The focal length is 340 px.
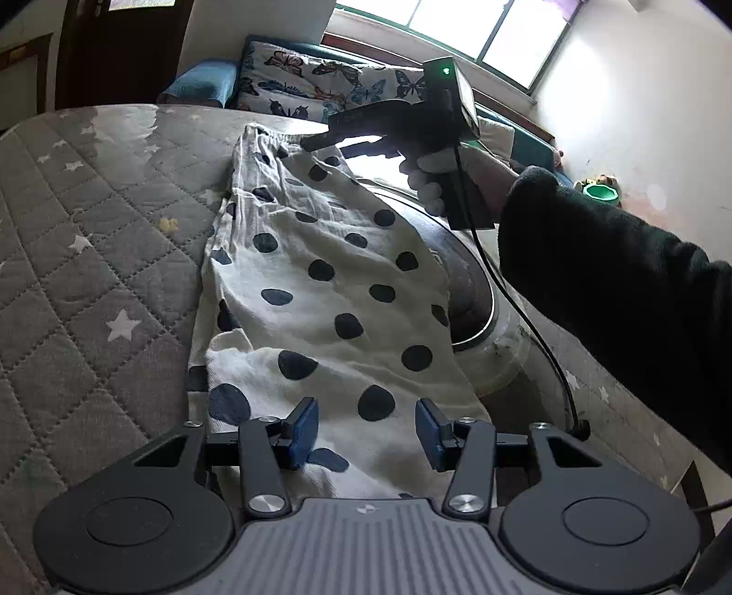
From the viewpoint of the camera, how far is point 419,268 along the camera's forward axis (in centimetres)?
28.7

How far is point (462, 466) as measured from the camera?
7.2cm

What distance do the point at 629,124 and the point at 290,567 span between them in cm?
281.1

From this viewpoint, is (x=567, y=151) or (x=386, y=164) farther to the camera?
(x=567, y=151)

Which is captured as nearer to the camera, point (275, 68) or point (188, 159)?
point (188, 159)

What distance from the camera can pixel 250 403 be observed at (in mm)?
140

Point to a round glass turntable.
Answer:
[476, 293]

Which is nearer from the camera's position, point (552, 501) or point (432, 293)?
point (552, 501)

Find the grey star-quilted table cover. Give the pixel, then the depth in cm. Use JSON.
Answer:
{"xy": [90, 256], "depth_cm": 19.7}

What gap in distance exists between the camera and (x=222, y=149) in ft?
1.201

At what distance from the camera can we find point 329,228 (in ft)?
0.960

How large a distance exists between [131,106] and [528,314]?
2.148ft

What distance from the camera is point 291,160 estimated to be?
358 mm

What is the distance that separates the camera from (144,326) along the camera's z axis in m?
0.182

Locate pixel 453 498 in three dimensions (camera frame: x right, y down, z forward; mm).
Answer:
(18, 41, 60)

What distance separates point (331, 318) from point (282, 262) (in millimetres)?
62

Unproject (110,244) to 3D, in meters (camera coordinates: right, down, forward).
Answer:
(-0.199, -0.046, 0.212)

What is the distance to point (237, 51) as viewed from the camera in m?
1.424

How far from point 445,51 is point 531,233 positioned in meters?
2.767

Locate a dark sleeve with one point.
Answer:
(619, 275)
